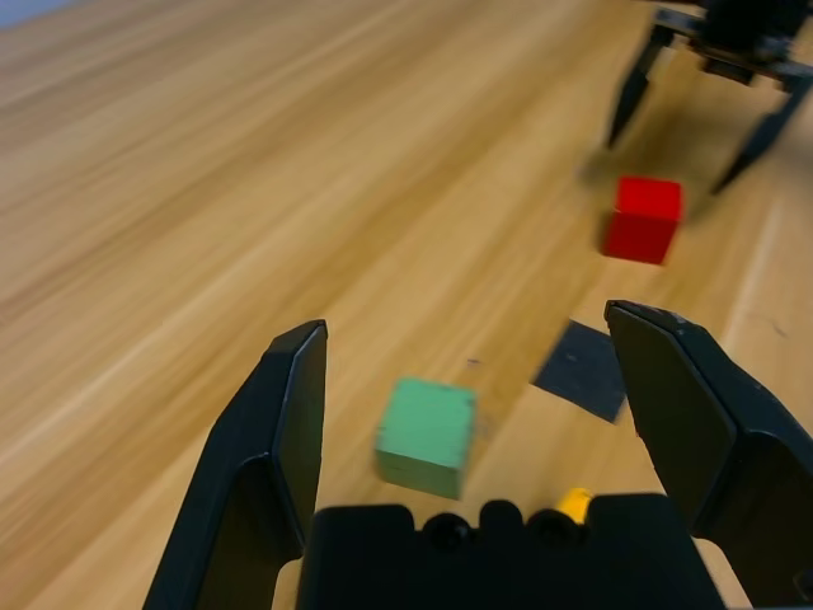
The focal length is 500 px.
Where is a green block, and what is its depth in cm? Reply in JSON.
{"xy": [428, 436], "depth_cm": 22.8}
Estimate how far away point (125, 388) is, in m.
0.284
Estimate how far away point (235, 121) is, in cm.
46.3
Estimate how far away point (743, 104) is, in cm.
44.5
